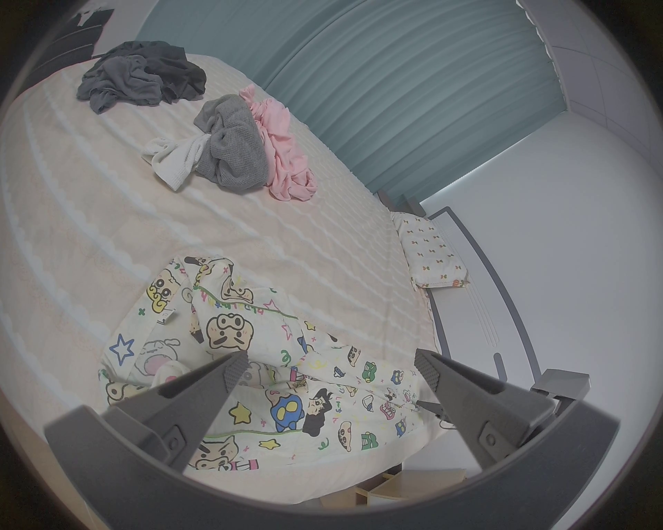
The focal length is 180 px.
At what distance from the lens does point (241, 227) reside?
0.276m

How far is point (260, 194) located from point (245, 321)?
273 mm

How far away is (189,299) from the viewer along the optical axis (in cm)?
17.3

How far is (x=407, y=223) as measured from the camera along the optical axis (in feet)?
3.937

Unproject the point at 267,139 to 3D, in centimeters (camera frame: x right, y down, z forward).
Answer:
(-12.3, -24.7, 29.6)

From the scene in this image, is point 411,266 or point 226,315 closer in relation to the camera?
point 226,315

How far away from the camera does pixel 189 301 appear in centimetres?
17.2

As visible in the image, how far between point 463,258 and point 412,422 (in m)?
1.075

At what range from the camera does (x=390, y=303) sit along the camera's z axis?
564 mm

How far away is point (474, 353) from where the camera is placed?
0.714m

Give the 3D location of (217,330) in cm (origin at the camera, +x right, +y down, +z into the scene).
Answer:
(-11.2, 6.5, 15.5)

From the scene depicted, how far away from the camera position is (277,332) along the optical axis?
0.204 m

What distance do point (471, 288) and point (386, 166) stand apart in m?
1.195

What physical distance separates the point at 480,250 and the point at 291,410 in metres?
1.327

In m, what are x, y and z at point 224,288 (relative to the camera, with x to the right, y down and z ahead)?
(-0.121, 0.027, 0.186)

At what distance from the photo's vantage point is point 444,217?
4.368 ft

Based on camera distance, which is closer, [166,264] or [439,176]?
[166,264]

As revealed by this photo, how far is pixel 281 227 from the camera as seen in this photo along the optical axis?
1.151 ft

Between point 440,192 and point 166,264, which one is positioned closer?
point 166,264

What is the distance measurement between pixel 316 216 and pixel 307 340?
327mm

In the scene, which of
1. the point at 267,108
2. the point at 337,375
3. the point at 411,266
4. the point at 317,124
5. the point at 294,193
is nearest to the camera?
the point at 337,375

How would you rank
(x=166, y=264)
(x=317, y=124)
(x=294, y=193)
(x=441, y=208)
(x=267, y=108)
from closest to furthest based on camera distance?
(x=166, y=264)
(x=267, y=108)
(x=294, y=193)
(x=317, y=124)
(x=441, y=208)

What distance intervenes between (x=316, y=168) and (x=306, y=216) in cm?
35.6
